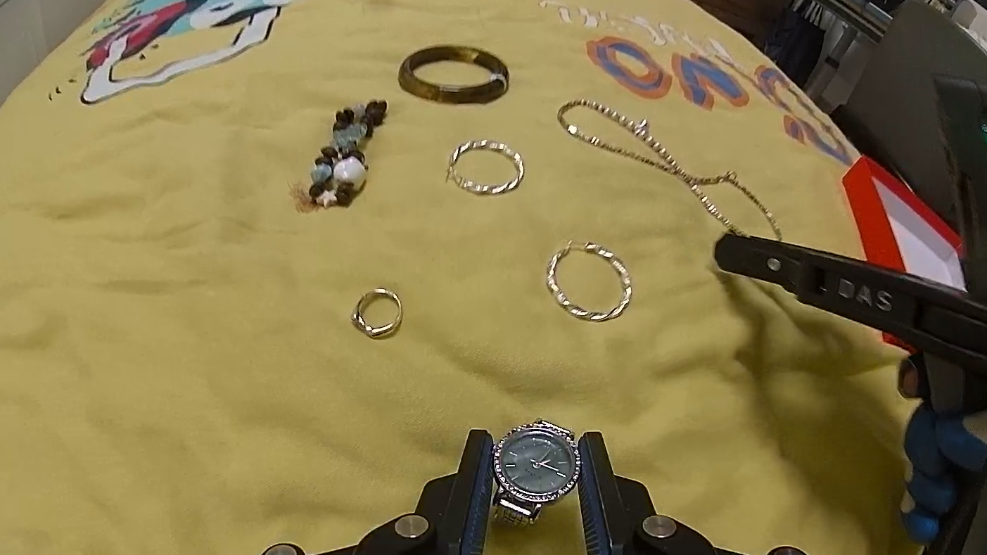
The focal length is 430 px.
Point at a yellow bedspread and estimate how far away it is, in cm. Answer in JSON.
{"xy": [174, 400], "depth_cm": 12.5}
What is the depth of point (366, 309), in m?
0.163
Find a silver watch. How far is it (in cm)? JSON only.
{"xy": [534, 457], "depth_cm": 11.0}
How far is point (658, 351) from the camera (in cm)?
18.1
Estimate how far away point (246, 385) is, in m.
0.137
